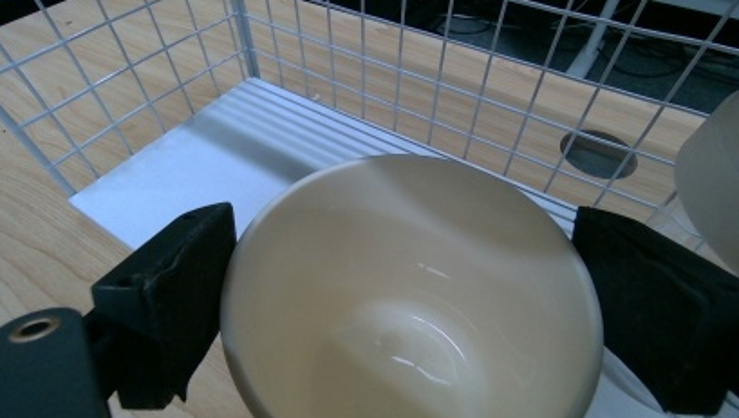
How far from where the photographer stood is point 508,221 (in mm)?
97

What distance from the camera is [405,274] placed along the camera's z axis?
109 mm

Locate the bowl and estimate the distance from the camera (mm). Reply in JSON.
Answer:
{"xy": [412, 294], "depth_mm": 108}

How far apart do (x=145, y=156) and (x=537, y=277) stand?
0.246 metres

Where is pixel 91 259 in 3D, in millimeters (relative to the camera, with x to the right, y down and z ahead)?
(-157, 29, 219)

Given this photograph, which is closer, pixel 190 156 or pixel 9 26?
pixel 190 156

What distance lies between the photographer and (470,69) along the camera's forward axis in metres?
0.336

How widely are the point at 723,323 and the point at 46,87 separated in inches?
17.26

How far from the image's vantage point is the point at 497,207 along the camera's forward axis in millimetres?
98

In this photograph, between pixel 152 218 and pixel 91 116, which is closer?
pixel 152 218

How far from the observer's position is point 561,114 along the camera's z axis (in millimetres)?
297

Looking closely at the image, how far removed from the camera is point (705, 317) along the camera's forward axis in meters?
0.060

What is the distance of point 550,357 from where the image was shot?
83 mm

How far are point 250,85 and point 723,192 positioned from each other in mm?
282

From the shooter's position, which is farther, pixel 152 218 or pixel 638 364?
pixel 152 218

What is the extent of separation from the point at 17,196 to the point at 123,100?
10.6 cm

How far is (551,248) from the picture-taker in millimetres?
90

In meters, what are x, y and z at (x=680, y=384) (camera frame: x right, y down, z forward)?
(0.052, 0.029, 0.065)
